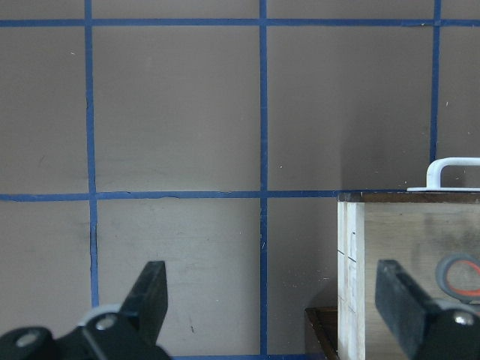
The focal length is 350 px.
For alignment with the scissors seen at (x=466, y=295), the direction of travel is right.
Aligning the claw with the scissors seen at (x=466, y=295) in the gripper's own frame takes 222 mm to the right and 130 mm down.
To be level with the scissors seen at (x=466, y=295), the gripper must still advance 201 mm.
